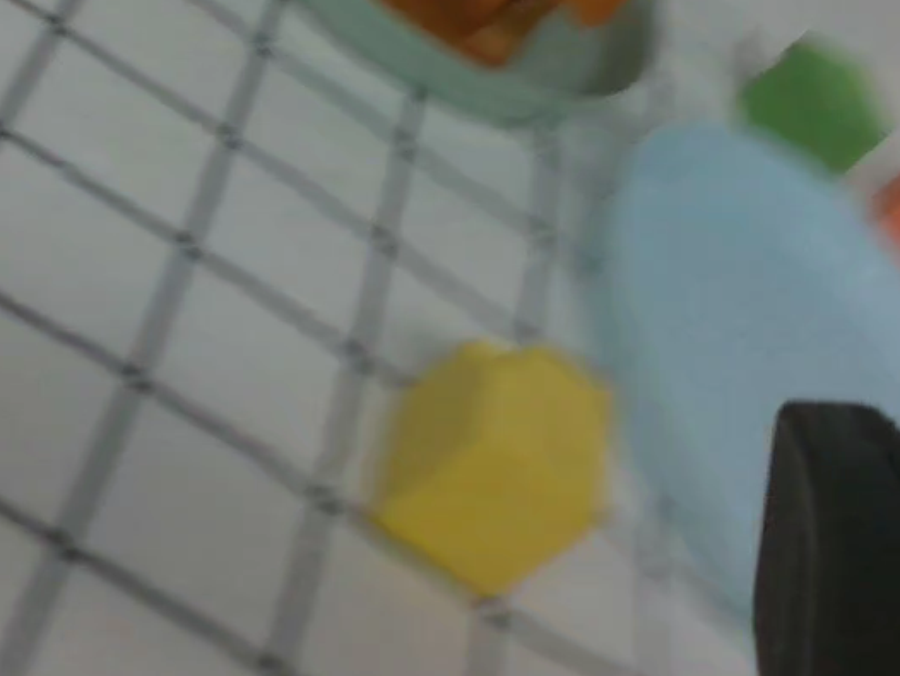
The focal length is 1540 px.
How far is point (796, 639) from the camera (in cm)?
10.0
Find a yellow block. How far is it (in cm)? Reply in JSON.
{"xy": [495, 457], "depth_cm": 30.3}
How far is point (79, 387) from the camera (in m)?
0.29
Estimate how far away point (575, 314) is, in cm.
41.5
